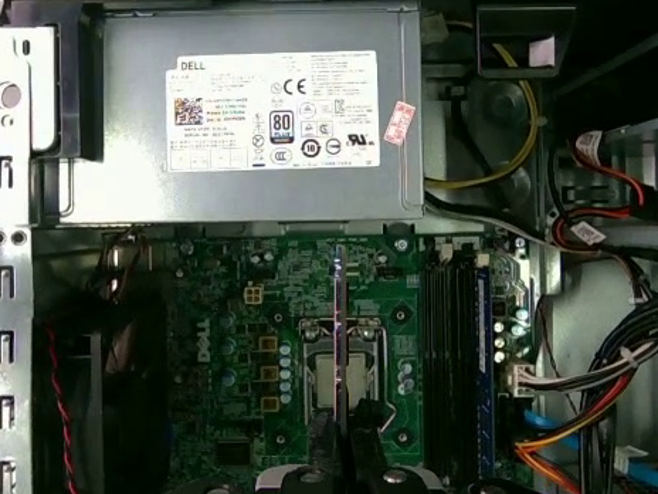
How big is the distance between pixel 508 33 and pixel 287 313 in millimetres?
206

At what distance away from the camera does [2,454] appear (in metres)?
0.19

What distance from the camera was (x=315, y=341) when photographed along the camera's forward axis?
0.34 meters

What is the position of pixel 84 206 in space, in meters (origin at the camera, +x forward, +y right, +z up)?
(0.201, -0.089, 0.015)

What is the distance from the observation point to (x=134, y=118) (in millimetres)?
200

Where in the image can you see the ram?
(341, 325)

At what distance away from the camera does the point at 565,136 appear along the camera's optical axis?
340 millimetres

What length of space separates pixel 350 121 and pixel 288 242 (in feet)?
0.50

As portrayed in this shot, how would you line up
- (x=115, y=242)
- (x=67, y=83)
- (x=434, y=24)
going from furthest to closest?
(x=115, y=242) → (x=434, y=24) → (x=67, y=83)

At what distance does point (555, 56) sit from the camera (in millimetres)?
206

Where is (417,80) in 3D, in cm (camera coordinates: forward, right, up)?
(20.3, 3.2, 6.1)

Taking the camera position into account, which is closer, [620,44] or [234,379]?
[620,44]

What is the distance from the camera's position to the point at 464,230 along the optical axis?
0.35 metres

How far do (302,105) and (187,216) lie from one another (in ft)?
0.19

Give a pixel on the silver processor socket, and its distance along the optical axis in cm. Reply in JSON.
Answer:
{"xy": [316, 374], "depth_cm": 34.2}

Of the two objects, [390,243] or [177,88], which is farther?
[390,243]

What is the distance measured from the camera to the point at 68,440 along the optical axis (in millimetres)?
198

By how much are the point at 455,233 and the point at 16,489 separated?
0.26 m

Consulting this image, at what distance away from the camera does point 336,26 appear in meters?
0.20
